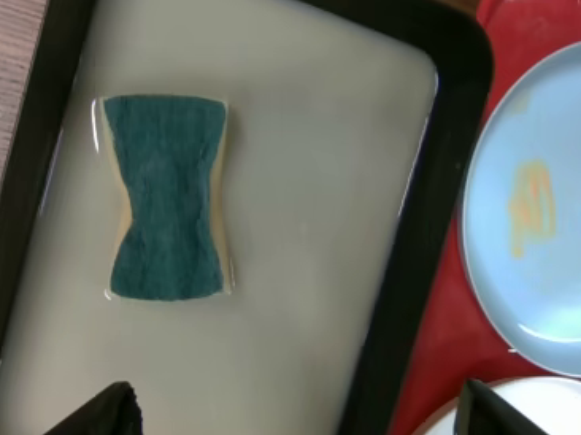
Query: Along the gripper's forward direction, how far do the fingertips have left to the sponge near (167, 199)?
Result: The forward distance from the fingertips along the approach axis to the sponge near (167, 199) is 0.130 m.
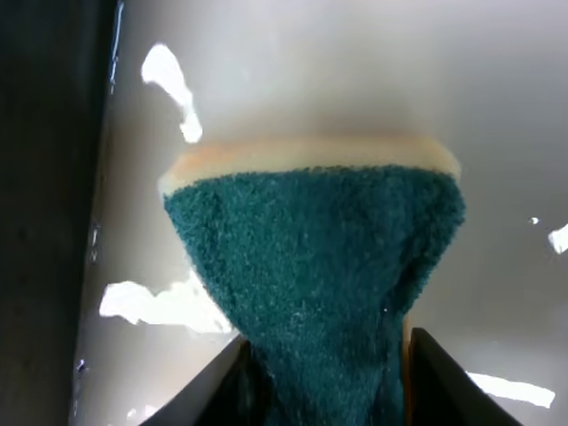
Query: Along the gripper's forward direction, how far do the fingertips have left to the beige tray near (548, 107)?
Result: The forward distance from the fingertips along the approach axis to the beige tray near (548, 107) is 0.018 m.
